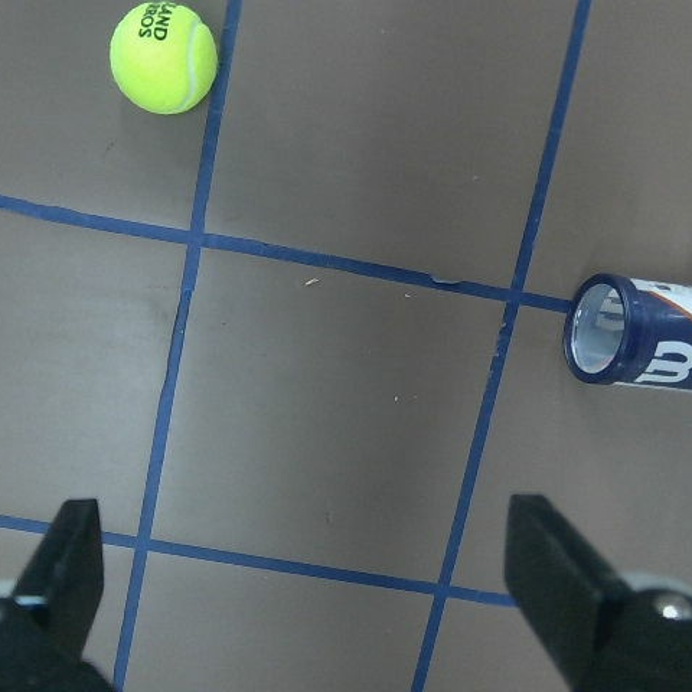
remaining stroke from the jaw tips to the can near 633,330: 28.3 cm
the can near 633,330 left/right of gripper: right
